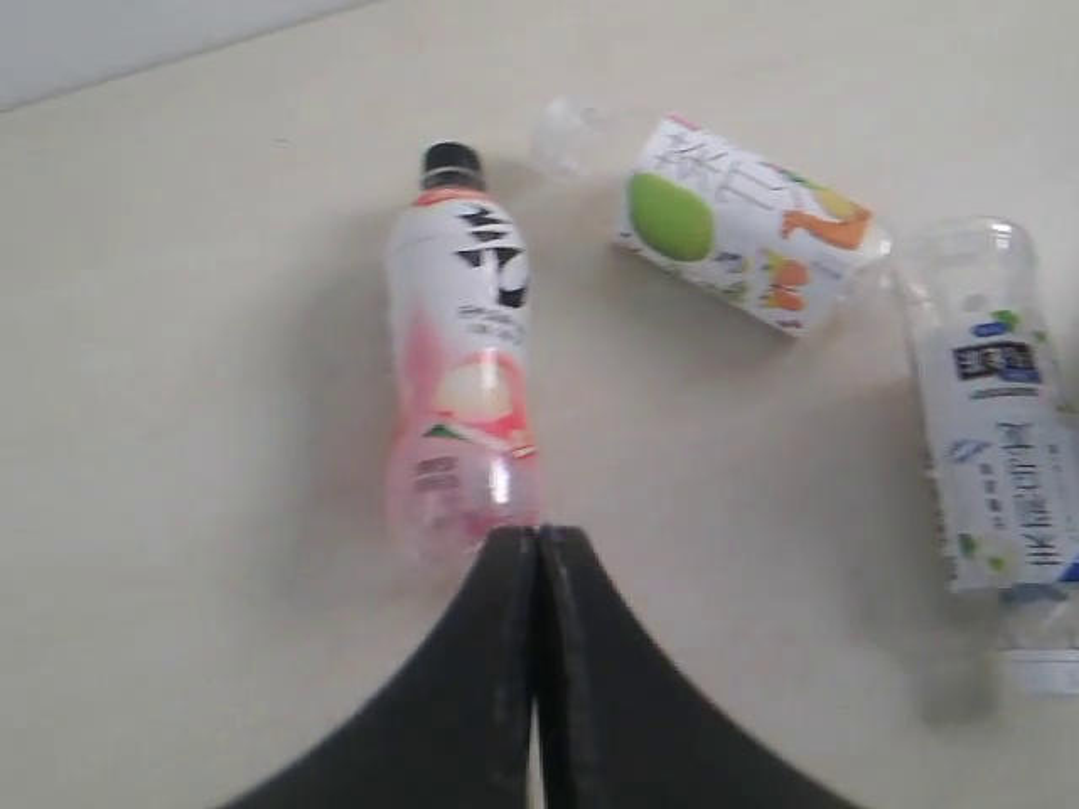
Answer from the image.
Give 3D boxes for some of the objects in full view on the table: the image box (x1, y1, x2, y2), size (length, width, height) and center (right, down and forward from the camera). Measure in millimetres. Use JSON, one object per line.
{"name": "clear plastic bottle", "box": [529, 98, 892, 337], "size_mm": [195, 84, 62], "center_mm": [74, -112, 425]}

